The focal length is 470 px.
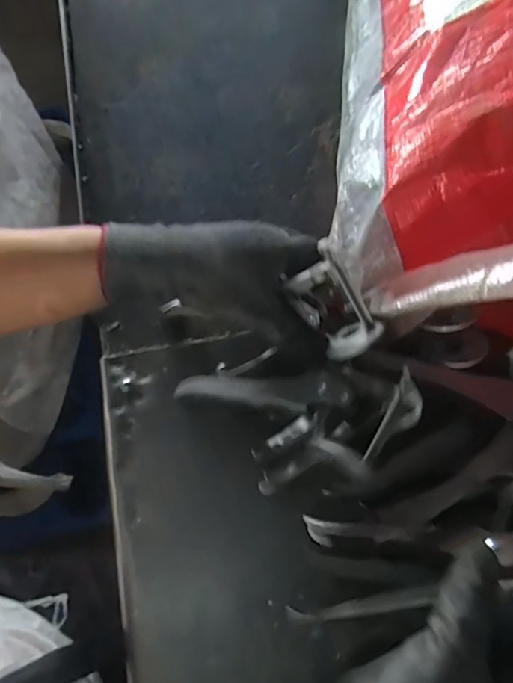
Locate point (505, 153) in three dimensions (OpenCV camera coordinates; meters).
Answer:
(0.139, -0.105, 0.263)

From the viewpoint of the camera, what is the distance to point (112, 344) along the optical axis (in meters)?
0.38

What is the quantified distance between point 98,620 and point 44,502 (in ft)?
2.16

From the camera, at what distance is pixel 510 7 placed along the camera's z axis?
0.28m

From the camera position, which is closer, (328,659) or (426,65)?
(328,659)

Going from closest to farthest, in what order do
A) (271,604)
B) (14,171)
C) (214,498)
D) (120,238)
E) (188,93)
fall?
(120,238)
(271,604)
(214,498)
(188,93)
(14,171)

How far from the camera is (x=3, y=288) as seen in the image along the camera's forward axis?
25.3 centimetres

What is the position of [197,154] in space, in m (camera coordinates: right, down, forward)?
(-0.056, -0.178, 0.445)

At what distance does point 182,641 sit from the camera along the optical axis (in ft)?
1.00

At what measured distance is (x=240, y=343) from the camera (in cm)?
36.9

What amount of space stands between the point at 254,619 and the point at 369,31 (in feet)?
1.51

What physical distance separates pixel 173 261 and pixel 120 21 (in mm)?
410

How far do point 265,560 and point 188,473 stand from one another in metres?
0.08

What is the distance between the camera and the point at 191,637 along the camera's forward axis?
0.30 meters

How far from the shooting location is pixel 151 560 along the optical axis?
322 millimetres

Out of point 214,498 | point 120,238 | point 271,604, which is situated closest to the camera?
point 120,238

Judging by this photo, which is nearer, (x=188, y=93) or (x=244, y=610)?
(x=244, y=610)

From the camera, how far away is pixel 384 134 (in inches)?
12.79

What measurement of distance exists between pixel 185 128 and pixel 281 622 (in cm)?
42.5

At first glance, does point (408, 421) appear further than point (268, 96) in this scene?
No

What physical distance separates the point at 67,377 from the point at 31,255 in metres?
0.82

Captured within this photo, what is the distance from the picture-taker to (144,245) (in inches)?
10.54

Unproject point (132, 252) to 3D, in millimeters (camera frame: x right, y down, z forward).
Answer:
(-70, -50, 266)
